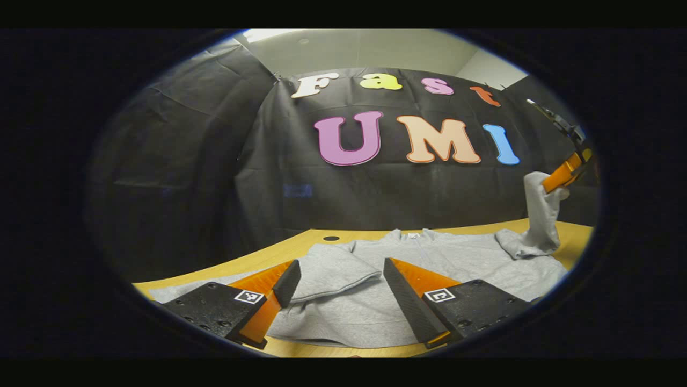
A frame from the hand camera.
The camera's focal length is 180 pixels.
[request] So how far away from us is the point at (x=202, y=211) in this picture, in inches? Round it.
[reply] The camera is 22 inches from the point at (x=202, y=211).
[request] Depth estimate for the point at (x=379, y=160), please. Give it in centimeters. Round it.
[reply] About 73 centimeters.
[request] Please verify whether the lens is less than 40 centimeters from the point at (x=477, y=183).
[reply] nope
